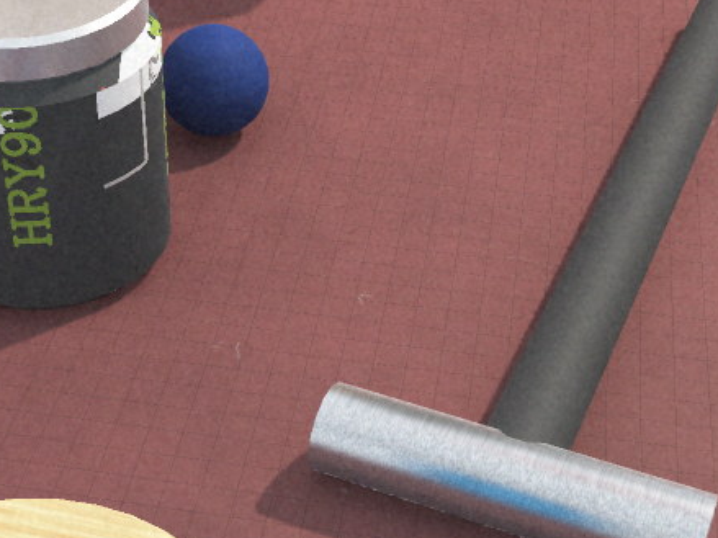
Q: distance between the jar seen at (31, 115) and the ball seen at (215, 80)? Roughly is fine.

12 centimetres.

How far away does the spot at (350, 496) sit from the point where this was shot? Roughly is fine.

43 centimetres.

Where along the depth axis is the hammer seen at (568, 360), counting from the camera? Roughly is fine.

44 centimetres.

